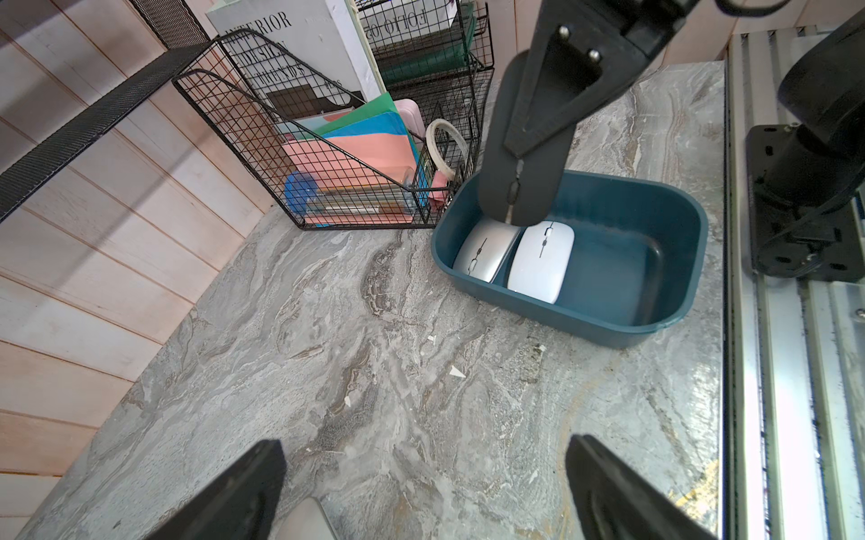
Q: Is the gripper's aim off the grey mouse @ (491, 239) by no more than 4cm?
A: No.
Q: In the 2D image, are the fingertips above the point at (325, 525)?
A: Yes.
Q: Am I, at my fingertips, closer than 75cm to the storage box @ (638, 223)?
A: Yes.
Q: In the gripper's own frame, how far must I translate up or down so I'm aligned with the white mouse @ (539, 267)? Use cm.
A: 5.4cm down.
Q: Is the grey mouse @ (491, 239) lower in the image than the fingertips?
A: No.
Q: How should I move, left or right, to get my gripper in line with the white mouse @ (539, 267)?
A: Right.
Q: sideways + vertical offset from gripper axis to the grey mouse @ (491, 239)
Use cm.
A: 8.1cm right, 4.2cm down.
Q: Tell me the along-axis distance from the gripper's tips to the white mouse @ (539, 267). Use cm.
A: 23.9cm.
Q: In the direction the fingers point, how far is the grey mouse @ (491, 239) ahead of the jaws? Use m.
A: 0.288m.
